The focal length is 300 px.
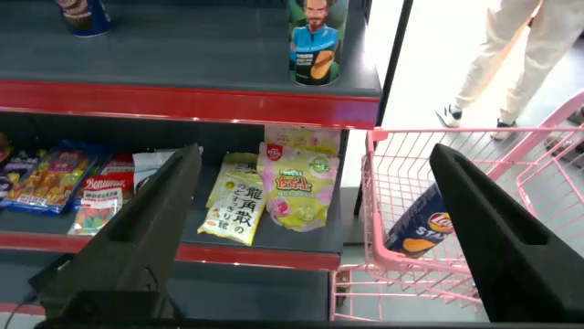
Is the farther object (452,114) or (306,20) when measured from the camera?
(452,114)

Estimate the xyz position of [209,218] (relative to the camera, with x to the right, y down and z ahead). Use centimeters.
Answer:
(-19.0, 12.5, 70.4)

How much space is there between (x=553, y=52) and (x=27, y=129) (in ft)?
7.295

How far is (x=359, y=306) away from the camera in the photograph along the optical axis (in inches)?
40.67

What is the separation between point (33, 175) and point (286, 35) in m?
0.773

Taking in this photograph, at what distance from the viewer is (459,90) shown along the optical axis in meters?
1.813

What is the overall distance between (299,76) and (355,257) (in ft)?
3.409

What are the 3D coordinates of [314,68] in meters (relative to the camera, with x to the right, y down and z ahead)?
(0.029, -0.116, 0.354)

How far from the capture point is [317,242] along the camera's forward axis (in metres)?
0.688

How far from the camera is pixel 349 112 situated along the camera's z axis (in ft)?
1.232

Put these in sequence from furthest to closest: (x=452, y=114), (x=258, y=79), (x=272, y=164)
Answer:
(x=452, y=114) > (x=272, y=164) > (x=258, y=79)

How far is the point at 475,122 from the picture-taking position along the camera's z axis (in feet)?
6.060

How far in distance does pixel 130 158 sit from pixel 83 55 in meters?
0.472

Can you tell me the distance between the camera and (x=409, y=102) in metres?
2.001

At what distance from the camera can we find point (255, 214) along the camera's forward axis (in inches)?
28.16

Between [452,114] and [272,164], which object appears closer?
[272,164]

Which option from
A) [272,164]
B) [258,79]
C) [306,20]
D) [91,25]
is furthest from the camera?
[272,164]

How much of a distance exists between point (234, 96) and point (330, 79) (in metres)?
0.121

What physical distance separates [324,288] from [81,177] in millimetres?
797

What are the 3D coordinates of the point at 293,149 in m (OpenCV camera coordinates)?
(0.007, -0.033, 0.622)

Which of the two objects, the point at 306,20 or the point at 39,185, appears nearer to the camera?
the point at 306,20

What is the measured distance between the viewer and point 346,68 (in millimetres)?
400

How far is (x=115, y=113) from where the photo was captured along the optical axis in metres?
0.394
